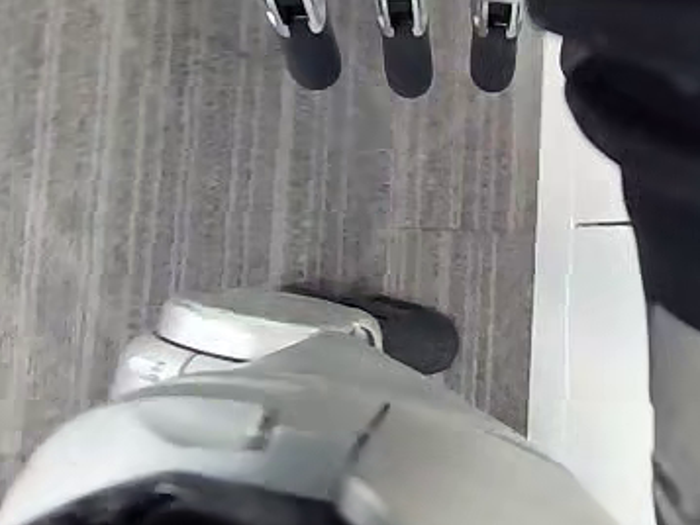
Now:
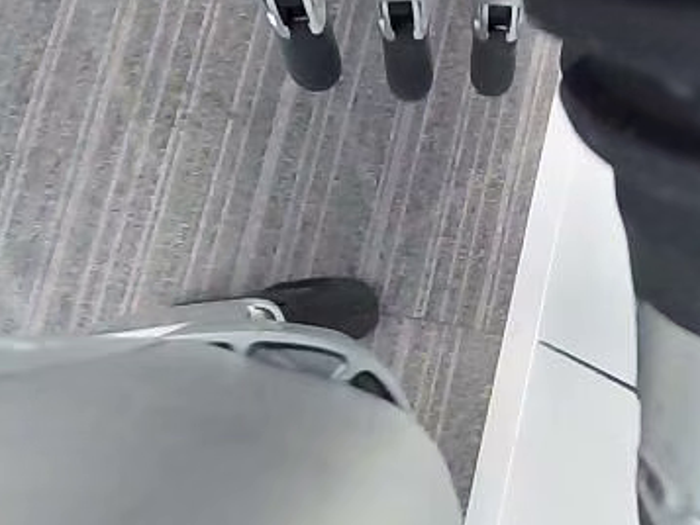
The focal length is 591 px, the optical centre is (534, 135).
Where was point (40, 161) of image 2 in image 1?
[65, 123]
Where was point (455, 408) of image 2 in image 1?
[503, 308]
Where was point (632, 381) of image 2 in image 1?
hidden
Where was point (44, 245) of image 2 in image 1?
[85, 202]
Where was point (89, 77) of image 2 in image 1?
[96, 34]
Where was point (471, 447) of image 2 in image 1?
[523, 342]
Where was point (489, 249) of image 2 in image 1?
[511, 158]
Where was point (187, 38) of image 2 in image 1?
out of view
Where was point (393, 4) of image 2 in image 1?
on the gripper
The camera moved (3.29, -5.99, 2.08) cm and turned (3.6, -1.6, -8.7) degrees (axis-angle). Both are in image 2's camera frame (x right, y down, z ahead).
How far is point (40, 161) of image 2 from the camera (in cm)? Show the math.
Same point in image 1: (65, 123)
Lens distortion: small
With the camera's turn undone = (65, 123) rotated by (-3.6, 1.6, 8.7) degrees = (97, 92)
Disparity in y = 92 − 161 = -69 px
Pixels from centre = 92 − 135 = -43 px
Depth = (focal length × move down − pixels from centre × move ahead) / disparity = (591 × (-5.99) − (-43) × 2.08) / (-69) = (-3540.09 − (-89.44)) / (-69) = -3450.65 / (-69) = 50.0 cm
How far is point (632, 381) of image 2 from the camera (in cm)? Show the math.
Same point in image 1: hidden, so can't triangulate
Estimated depth ≈ 36.1 cm
